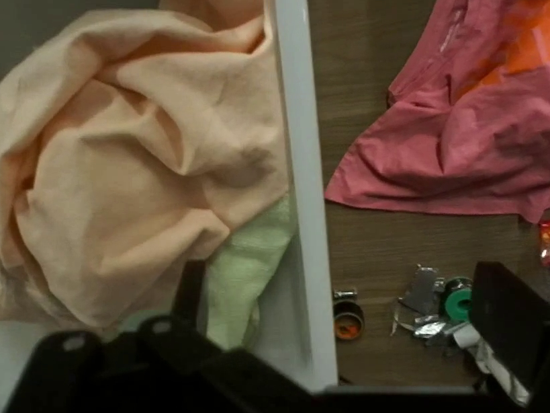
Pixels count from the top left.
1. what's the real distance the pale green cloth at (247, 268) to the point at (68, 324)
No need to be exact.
14 centimetres
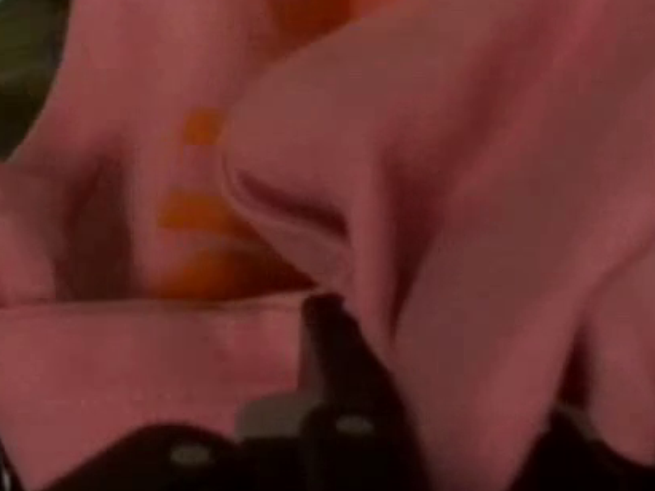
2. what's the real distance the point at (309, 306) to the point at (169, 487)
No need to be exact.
6 centimetres
